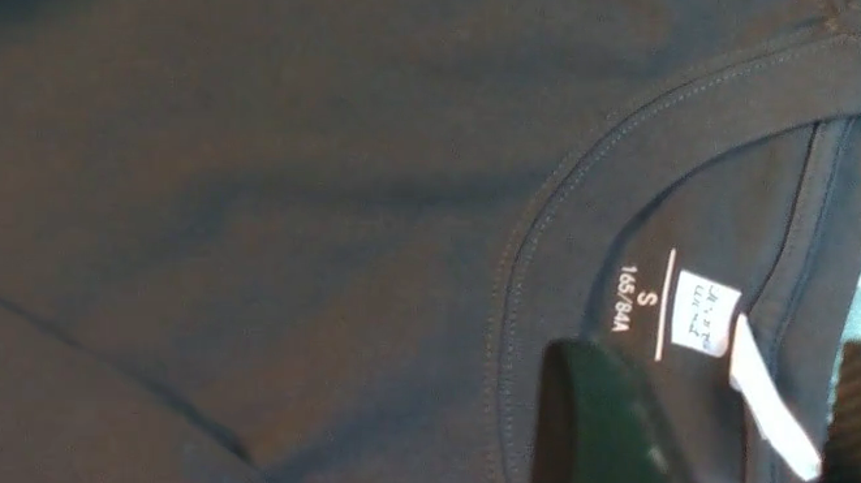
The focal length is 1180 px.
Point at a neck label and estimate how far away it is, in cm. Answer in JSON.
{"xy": [707, 309], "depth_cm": 32.6}
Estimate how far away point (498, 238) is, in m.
0.326
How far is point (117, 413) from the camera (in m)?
0.305
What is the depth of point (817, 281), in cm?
33.1
